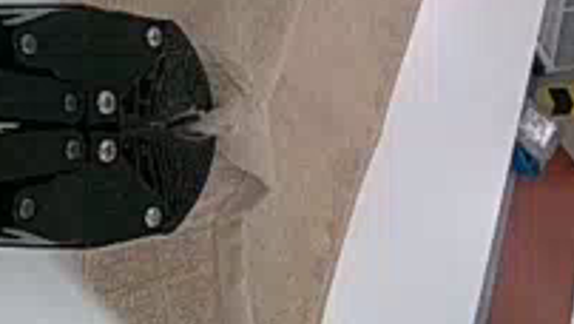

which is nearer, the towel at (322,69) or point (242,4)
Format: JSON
{"value": "point (242,4)"}

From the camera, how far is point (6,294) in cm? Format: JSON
{"value_cm": 28.8}

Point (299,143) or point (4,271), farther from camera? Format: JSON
{"value": "point (299,143)"}

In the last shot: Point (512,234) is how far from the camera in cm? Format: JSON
{"value_cm": 235.1}

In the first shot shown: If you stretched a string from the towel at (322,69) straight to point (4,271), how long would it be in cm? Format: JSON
{"value_cm": 20.5}

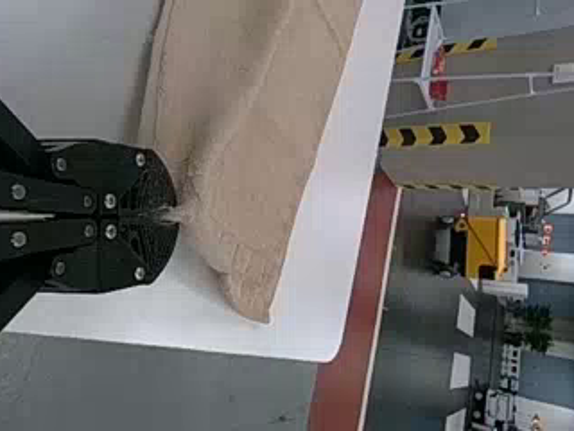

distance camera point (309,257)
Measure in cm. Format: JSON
{"value_cm": 54.6}

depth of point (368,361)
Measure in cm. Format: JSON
{"value_cm": 302.2}

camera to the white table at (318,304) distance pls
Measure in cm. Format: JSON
{"value_cm": 57.0}

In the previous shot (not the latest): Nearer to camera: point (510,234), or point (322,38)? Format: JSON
{"value": "point (322,38)"}

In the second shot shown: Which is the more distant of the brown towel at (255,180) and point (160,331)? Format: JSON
{"value": "brown towel at (255,180)"}

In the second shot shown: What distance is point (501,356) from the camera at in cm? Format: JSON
{"value_cm": 1266.2}

